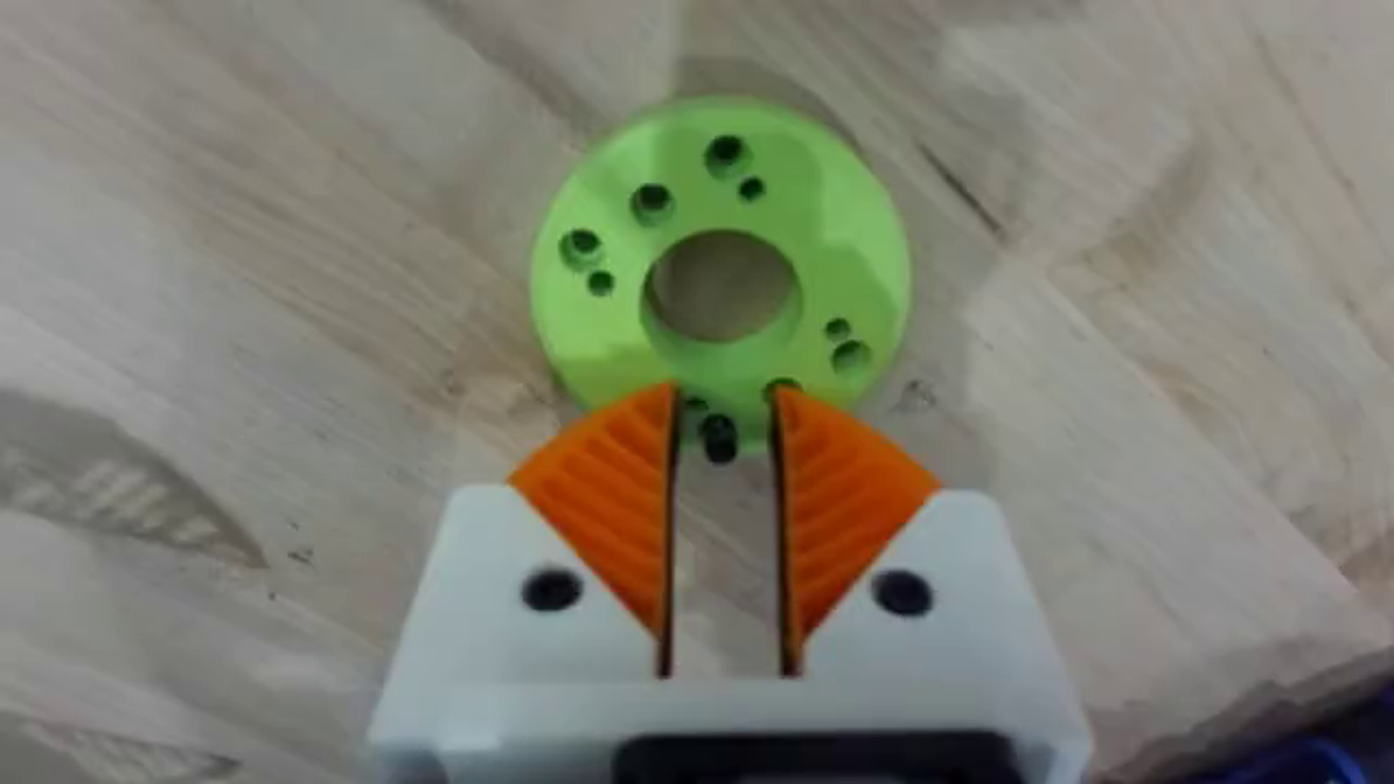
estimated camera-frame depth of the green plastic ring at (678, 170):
0.17 m
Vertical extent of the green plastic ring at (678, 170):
0.02 m
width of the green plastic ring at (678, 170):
0.09 m
